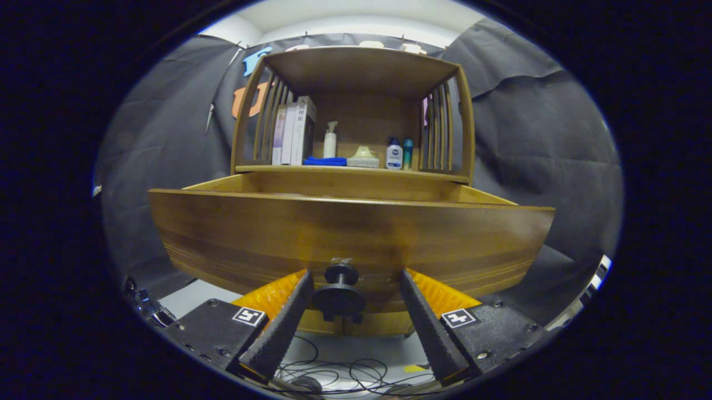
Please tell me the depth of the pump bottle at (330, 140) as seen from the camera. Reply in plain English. Somewhere near 60.3 centimeters.
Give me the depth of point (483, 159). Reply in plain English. Approximately 81.6 centimeters.
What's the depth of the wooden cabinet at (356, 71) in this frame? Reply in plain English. It's 42.2 centimeters away.
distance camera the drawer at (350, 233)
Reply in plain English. Maybe 12.2 centimeters.
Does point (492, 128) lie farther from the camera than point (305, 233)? yes
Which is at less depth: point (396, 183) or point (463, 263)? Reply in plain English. Point (463, 263) sits closer.
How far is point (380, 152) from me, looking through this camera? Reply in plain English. 66.7 centimeters, roughly.
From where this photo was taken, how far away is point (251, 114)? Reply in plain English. Its depth is about 79.1 centimeters.
